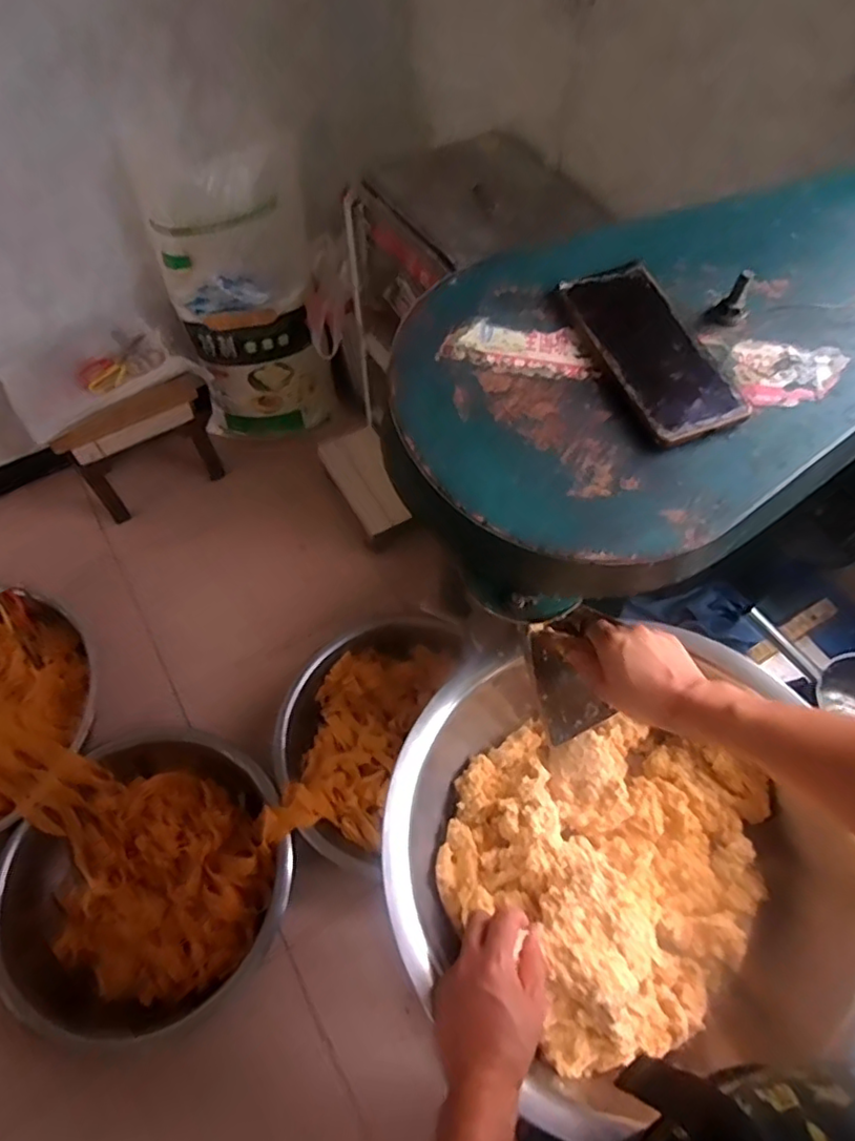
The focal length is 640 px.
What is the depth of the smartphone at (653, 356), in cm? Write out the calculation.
Edge pixels: (593, 275), (708, 434)
Actual size across the view ≈ 14.7 cm
Size in the image = √((708 - 593)² + (434 - 275)²) = 196 px
Distance = focal length × actual size / size in the image = 640 × 14.7 / 196 = 48.0 cm
